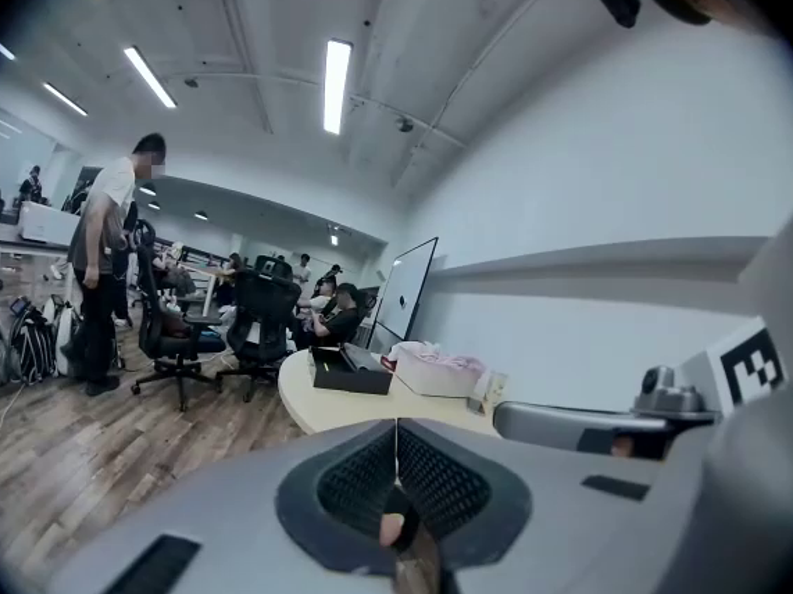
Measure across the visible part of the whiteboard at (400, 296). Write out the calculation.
Physical size: about 87.8 cm
Opposite edges: (390, 332), (416, 247)
Size in the image = sqrt((416 - 390)^2 + (332 - 247)^2) = 89 px
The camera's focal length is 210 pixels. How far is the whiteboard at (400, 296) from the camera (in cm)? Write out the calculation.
Depth = focal length * physical size / size in the image = 210 * 87.8 / 89 = 207.2 cm
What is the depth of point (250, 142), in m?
2.678
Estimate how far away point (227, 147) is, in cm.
257.1
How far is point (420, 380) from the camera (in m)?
0.784
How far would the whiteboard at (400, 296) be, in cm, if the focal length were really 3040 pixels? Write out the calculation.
Depth = focal length * physical size / size in the image = 3040 * 87.8 / 89 = 2999.0 cm
